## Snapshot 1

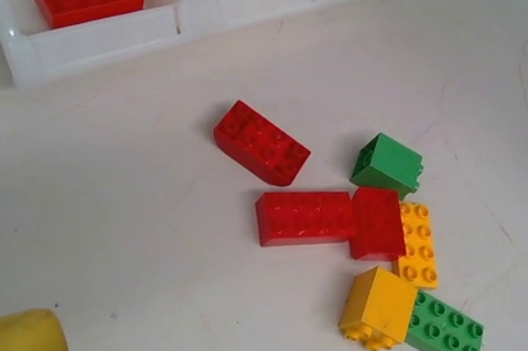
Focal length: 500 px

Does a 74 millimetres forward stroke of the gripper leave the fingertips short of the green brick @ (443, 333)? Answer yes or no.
yes
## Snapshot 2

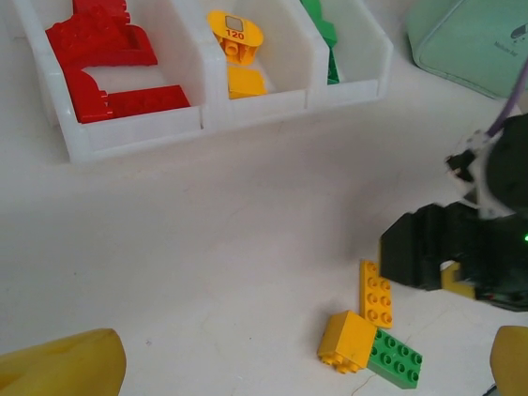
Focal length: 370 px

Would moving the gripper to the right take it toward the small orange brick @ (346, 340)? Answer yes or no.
yes
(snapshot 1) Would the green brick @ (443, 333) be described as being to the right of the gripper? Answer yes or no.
yes
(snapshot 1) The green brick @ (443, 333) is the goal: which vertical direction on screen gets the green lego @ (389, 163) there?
down
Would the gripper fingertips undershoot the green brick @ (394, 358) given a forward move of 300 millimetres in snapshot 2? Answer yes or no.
no
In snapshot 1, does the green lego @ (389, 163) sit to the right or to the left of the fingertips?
right
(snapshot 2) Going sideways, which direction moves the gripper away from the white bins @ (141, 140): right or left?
right
